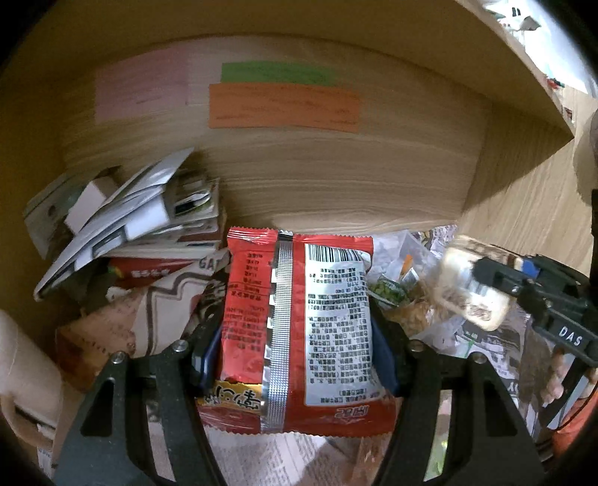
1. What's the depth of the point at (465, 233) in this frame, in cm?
43.3 cm from the camera.
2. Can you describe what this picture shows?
A black gripper holds a red snack-style packet in front of a wooden shelf space cluttered with papers, newspaper and plastic packaging, while another black gripper holds a small item on the right.
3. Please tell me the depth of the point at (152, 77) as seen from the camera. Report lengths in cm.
18.7 cm from the camera.
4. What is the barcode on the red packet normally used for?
It is scanned to identify the product, such as at a shop checkout.
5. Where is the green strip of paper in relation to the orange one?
The green strip is just above the orange strip on the wooden back panel.
